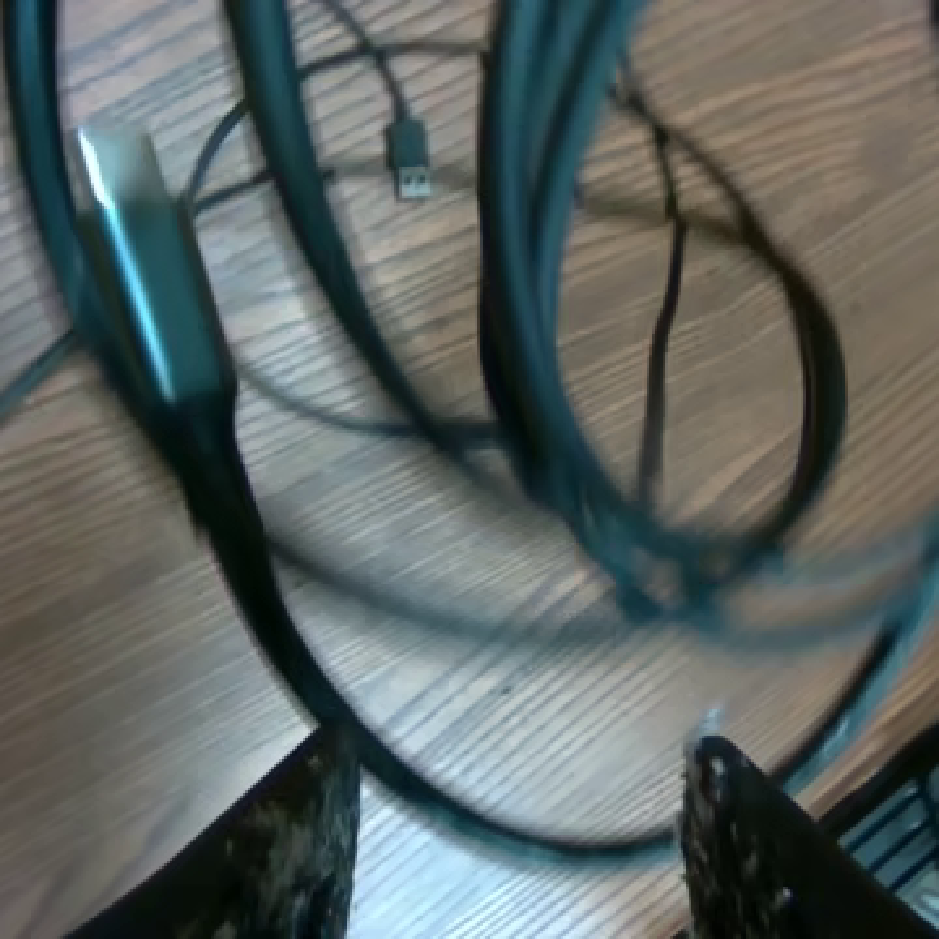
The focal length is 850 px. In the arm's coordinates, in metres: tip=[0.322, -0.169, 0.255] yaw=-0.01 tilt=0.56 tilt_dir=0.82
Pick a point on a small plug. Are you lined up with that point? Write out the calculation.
Small plug: at (408, 134)
Going straight down, the gripper lands at: (274, 517)
Offset right in the picture ≈ 0.052 m
Offset up in the picture ≈ 0.156 m
Picture right, in the arm's axes = (cos(yaw), sin(yaw)) = (cos(-0.01), sin(-0.01)) = (1.000, -0.010)
Picture up, in the arm's axes = (-sin(yaw), cos(yaw)) = (0.010, 1.000)
Move = offset right × picture right + offset up × picture up = 0.052 × (1.000, -0.010) + 0.156 × (0.010, 1.000) = (0.054, 0.155) m
Goal = tip + move = (0.322, -0.169) + (0.054, 0.155) = (0.376, -0.014) m
Distance to move = √(0.054² + 0.155²) = 0.164 m
Lined up (within 0.02 m)? 0.164 ≥ 0.02, so no
